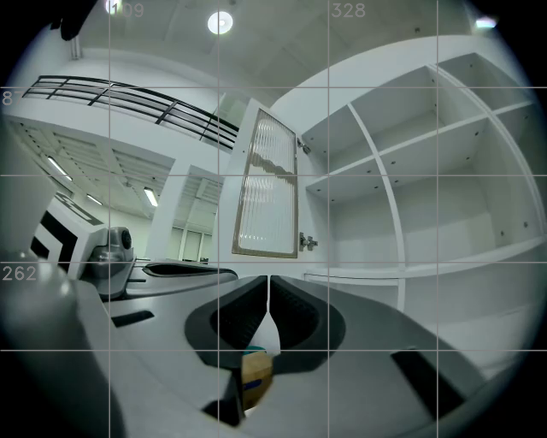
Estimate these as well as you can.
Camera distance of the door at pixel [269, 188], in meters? I'd estimate 0.38 metres.
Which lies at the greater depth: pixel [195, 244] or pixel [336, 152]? The farther one is pixel [195, 244].
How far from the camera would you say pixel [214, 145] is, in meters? Approximately 1.94 metres.
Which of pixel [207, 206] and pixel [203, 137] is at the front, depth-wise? Should be pixel [203, 137].
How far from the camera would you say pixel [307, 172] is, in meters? Around 0.54 metres.
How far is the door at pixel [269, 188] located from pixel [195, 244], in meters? Roughly 4.61 metres.
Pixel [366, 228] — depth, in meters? Its depth is about 0.46 metres.
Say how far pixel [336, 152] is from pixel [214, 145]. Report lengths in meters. Approximately 2.04 metres.
